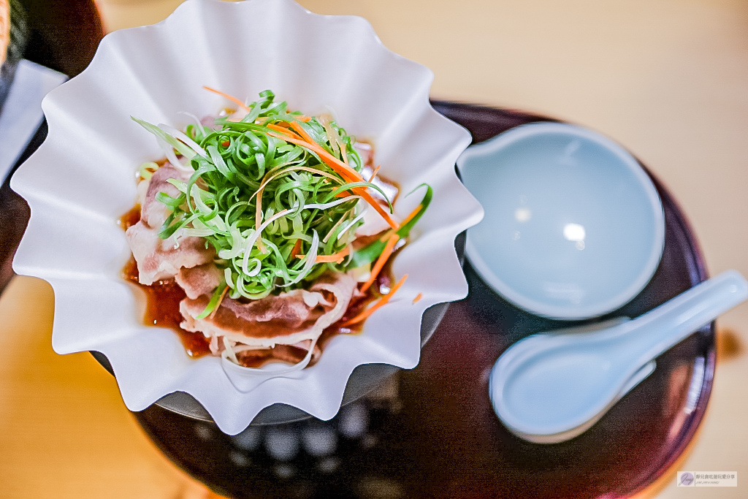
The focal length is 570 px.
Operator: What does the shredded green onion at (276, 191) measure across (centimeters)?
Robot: ~9.8cm
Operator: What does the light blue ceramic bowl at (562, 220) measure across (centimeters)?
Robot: ~11.5cm
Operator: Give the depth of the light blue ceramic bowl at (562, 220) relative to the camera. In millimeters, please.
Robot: ~305mm
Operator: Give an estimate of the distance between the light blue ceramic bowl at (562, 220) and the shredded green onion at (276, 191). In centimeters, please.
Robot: ~15.5cm
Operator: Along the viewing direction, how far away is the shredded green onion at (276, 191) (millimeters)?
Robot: ~246mm
